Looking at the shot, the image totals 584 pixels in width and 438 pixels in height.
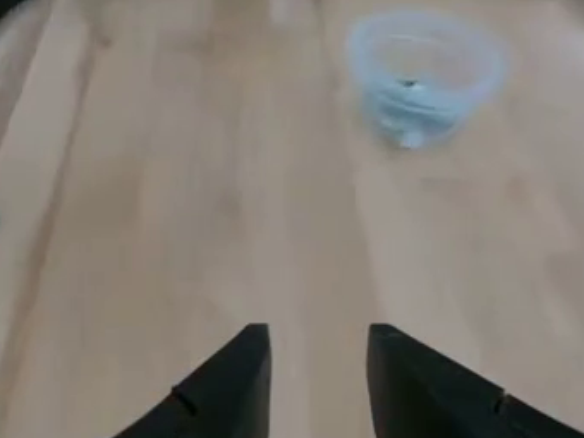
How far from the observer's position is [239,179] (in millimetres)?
360

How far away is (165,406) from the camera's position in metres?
0.069

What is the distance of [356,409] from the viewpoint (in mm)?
262

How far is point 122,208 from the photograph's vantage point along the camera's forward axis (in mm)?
332

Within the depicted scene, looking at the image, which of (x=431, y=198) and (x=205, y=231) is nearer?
(x=205, y=231)

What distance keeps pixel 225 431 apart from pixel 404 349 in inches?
1.57

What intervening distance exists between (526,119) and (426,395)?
41.3 centimetres

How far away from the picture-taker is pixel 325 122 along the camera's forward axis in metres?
0.410

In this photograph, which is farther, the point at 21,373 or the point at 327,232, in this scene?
the point at 327,232

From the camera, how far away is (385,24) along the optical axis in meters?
0.425

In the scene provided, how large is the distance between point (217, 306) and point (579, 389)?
190mm

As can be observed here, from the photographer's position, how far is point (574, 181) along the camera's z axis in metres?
0.398

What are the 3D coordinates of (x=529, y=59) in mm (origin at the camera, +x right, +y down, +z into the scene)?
(207, -139, 505)

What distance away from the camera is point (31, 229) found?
1.024 ft

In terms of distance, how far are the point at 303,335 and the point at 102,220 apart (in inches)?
5.39

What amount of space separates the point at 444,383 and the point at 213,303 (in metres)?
0.225

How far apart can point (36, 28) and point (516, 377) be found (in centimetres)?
43.4

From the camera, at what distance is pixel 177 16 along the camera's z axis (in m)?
0.489

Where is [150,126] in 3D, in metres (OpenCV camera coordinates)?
(-0.099, -0.064, 0.385)

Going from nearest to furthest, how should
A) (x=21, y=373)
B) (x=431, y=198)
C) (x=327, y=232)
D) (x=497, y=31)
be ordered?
1. (x=21, y=373)
2. (x=327, y=232)
3. (x=431, y=198)
4. (x=497, y=31)

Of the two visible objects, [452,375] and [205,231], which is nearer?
[452,375]

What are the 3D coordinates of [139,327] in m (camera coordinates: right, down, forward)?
(-0.078, 0.055, 0.278)

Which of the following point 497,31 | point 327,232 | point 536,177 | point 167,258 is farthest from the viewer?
point 497,31
